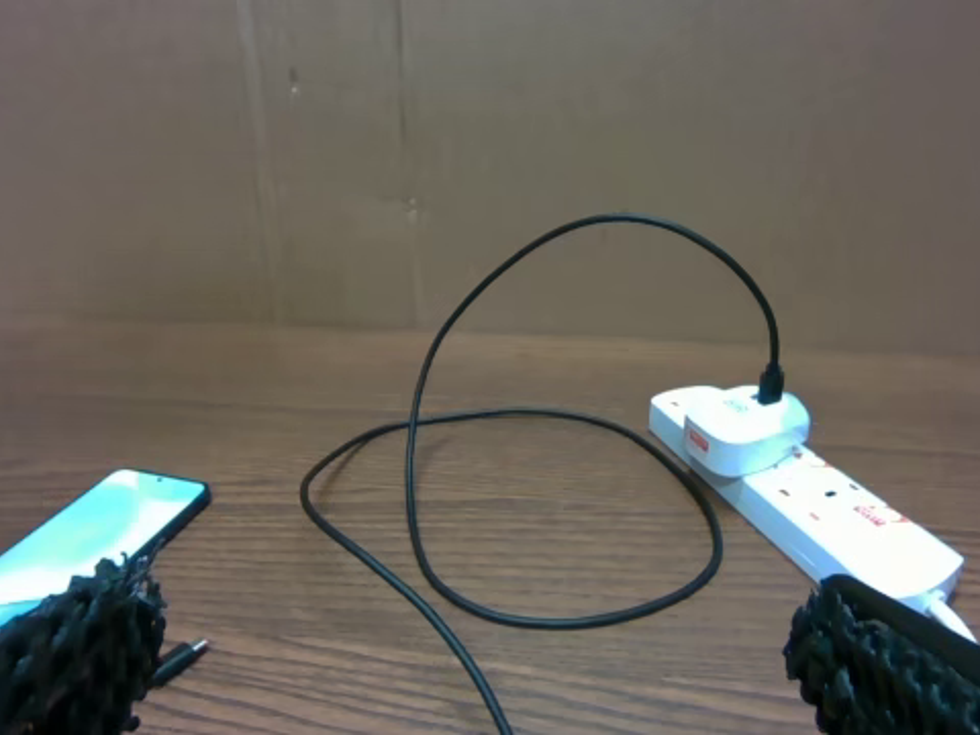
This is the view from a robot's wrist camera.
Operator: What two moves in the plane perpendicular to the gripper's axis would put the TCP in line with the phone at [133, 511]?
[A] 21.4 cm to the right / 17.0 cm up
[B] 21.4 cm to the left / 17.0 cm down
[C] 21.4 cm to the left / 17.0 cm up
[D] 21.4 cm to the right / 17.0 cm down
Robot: [B] 21.4 cm to the left / 17.0 cm down
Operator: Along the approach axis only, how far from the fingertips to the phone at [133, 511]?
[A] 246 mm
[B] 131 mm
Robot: [A] 246 mm
